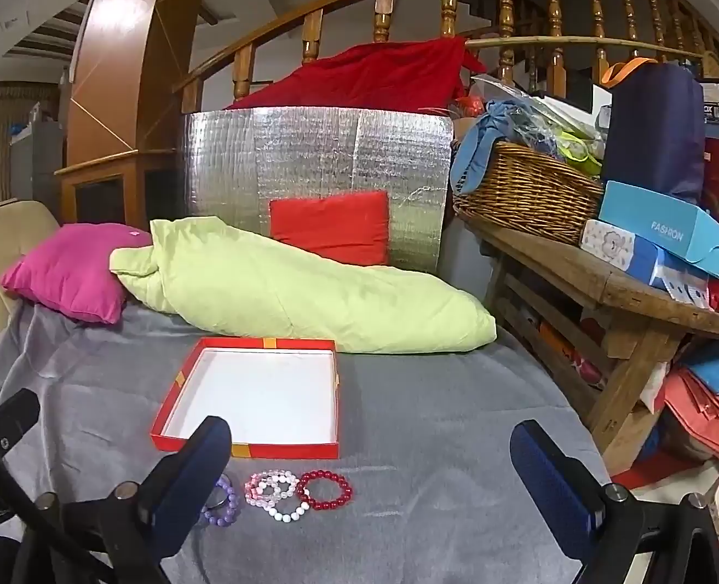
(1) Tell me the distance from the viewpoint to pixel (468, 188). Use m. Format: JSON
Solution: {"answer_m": 0.769}
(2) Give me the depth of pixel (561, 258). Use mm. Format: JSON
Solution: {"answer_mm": 542}
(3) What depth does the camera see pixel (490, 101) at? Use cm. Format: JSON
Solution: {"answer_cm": 71.8}
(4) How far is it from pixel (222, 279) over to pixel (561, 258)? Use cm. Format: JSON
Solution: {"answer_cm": 65.6}
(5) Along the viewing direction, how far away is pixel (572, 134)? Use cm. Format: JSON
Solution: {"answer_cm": 68.5}
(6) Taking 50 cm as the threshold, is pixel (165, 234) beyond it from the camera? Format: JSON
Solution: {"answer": true}
